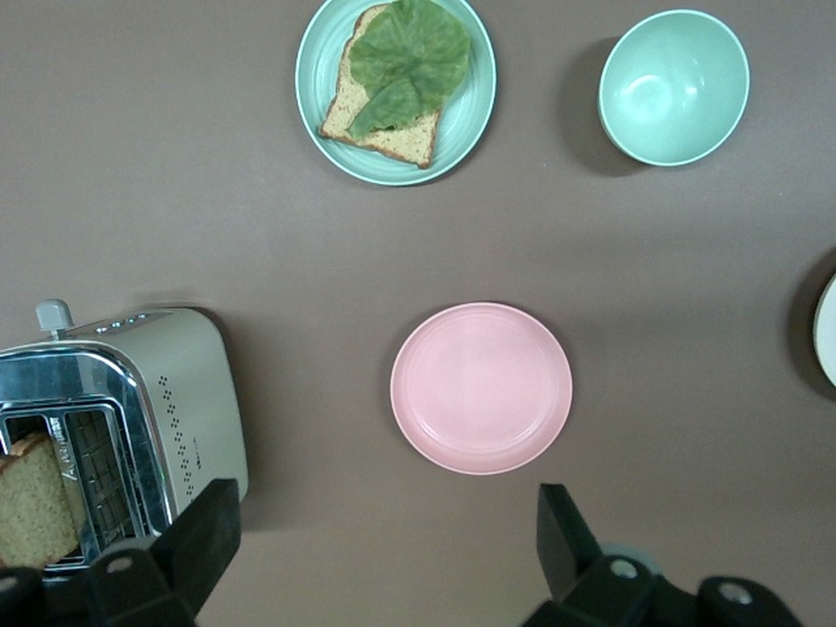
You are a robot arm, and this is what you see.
> What distance lies between the pale plate at x=465, y=116 and the tips of the gripper in mm?
About 442 mm.
> How far must the jaws travel forward to reach the level of the pink plate at x=480, y=391 in mm?
410 mm.
> How far left or right should I steer the arm to line up with the pink plate at x=480, y=391 in mm?
Roughly 76 mm right.
